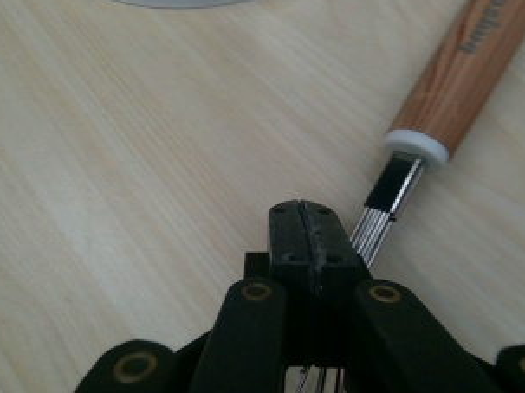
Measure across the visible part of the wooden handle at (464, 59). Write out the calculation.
Real size: about 2.1 cm
Endpoints: (440, 45), (497, 79)
Size in pixels = sqrt((497 - 440)^2 + (79 - 45)^2) = 66 px
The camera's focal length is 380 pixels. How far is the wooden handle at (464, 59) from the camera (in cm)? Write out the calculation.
Distance = focal length * real size / size in pixels = 380 * 2.1 / 66 = 12.1 cm
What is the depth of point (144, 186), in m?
0.138
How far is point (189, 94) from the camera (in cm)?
14.4
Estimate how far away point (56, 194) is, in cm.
14.0
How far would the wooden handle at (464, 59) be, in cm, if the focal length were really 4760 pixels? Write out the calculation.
Distance = focal length * real size / size in pixels = 4760 * 2.1 / 66 = 151.5 cm
